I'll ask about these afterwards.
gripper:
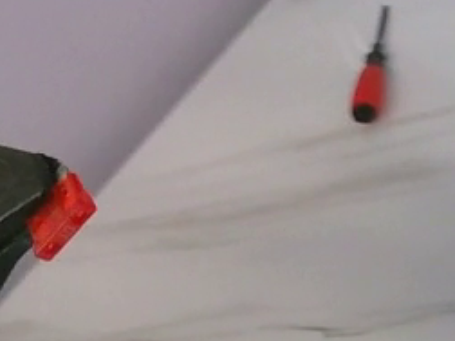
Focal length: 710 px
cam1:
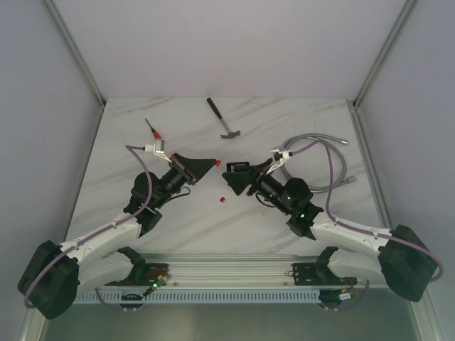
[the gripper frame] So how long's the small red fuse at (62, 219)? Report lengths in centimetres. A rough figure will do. 2 centimeters
